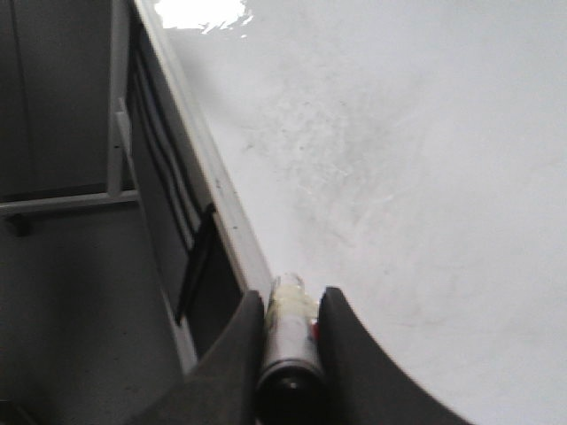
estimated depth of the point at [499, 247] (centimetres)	24
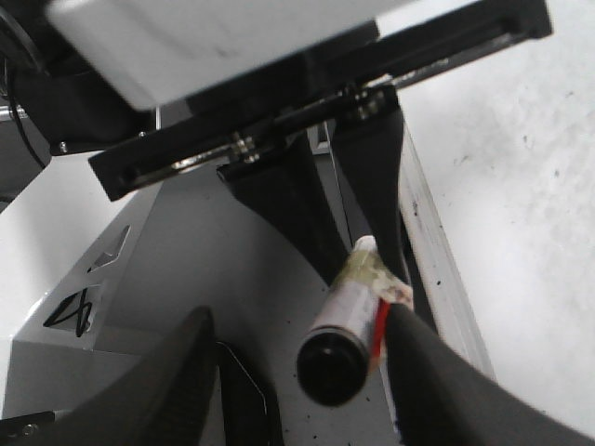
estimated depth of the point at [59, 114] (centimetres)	39
